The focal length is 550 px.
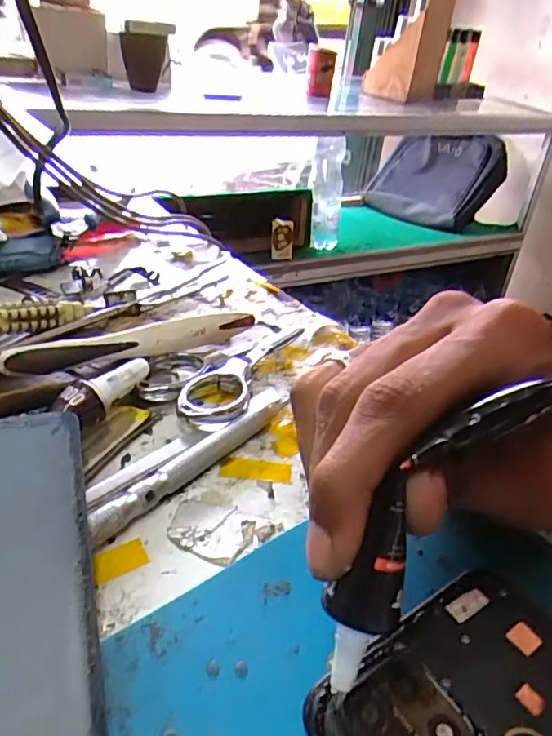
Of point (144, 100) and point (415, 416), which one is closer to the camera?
point (415, 416)

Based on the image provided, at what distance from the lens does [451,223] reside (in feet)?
5.20

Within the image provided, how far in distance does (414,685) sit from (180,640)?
2.36 inches

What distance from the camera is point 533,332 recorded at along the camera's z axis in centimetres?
13.9

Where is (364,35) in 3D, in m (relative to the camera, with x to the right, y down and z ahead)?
(0.268, -1.007, 1.660)

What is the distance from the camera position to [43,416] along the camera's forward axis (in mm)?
188

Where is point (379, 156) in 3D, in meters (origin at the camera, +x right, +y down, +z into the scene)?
(0.336, -0.690, 1.785)

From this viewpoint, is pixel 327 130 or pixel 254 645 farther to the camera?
pixel 327 130

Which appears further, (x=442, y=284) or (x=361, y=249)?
(x=442, y=284)

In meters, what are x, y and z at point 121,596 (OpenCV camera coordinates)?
(-0.044, 0.065, 0.155)

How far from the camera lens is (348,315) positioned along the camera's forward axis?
165.4 centimetres

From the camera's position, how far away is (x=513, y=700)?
13.2cm

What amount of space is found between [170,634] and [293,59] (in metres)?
2.29

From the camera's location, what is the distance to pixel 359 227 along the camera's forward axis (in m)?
1.64

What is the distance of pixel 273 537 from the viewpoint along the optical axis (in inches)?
6.87

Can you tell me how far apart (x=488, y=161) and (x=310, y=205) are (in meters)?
0.61

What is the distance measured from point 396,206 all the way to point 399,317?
1.121 ft

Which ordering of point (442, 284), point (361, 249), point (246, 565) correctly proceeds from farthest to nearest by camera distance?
point (442, 284)
point (361, 249)
point (246, 565)

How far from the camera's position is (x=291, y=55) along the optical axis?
2.04 m

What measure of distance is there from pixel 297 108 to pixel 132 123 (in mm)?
1629

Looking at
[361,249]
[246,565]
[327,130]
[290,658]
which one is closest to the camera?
[290,658]

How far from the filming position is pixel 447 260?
1.48 metres
